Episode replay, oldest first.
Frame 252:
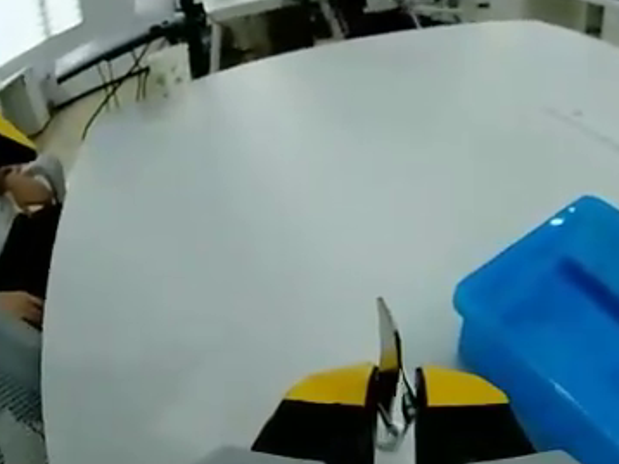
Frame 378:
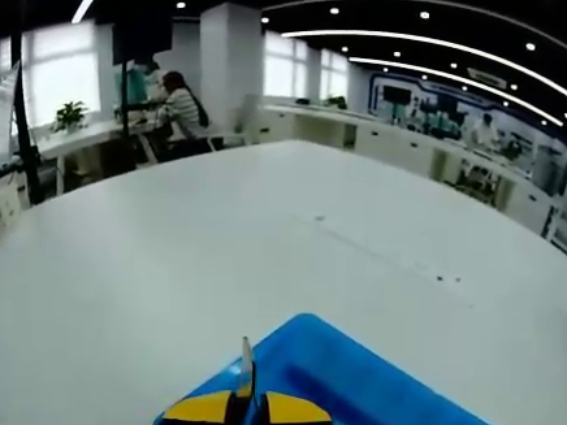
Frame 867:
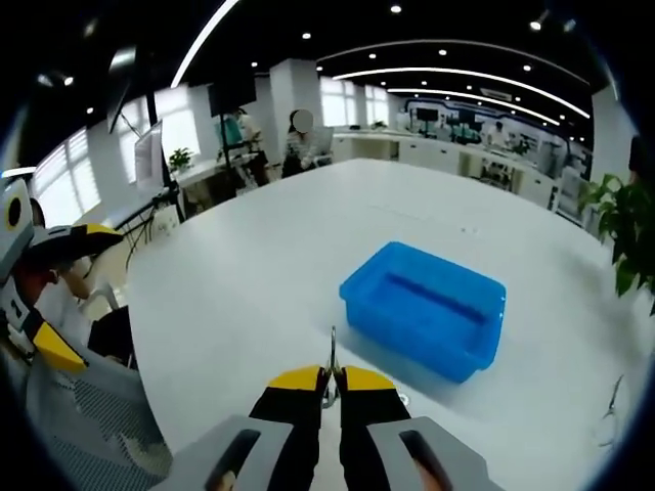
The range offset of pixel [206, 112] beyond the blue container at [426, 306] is 103.0in.
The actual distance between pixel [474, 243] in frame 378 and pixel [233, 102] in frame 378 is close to 156.2in.
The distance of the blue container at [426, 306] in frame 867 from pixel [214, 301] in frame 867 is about 11.6in.
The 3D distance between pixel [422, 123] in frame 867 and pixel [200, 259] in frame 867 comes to 224.0in.
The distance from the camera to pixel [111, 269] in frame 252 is 10.5in.
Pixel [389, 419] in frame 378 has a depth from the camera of 5.3in.
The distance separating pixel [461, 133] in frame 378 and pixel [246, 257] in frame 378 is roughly 212.8in.
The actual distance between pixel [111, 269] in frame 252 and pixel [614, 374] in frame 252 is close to 13.7in.
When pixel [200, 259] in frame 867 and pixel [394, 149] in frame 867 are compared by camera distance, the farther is pixel [394, 149] in frame 867.
